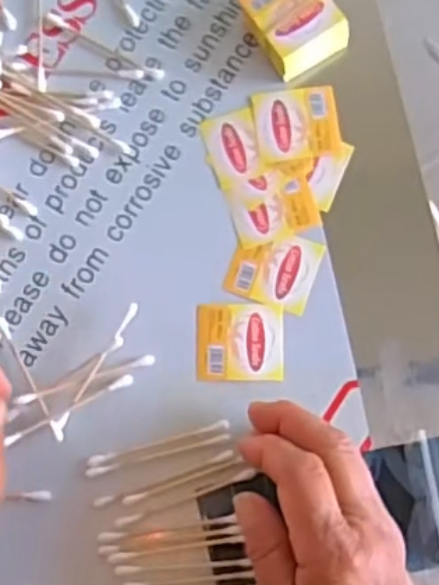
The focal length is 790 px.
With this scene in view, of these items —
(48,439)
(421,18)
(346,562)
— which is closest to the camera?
(346,562)

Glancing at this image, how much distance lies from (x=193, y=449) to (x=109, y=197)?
5.52 inches

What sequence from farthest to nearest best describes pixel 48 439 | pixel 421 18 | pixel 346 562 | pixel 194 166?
1. pixel 421 18
2. pixel 194 166
3. pixel 48 439
4. pixel 346 562

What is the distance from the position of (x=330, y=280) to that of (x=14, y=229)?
0.17 meters

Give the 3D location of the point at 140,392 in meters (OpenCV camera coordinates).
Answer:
(-0.040, 0.050, 0.394)

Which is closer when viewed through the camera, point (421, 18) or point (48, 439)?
point (48, 439)

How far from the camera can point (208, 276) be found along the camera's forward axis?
409 mm

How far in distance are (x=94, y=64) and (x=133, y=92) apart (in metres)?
0.03

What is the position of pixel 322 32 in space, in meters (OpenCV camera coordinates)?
(0.053, -0.133, 0.416)

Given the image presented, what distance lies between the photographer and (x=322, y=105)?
425mm

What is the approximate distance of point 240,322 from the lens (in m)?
0.40

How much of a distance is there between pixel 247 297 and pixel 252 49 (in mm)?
137

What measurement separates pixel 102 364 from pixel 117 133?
126 mm

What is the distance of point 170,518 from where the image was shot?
38.1cm

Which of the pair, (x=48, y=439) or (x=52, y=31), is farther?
(x=52, y=31)

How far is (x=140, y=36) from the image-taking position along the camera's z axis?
0.44m

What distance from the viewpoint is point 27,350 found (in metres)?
0.40

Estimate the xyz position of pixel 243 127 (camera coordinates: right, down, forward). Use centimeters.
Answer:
(1.2, -8.7, 42.5)

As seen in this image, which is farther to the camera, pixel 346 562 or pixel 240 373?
pixel 240 373

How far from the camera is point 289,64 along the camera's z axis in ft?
1.37

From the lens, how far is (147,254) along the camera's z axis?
41.4cm

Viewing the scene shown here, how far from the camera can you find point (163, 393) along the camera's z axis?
39.5 cm

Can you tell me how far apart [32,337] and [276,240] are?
0.14 meters
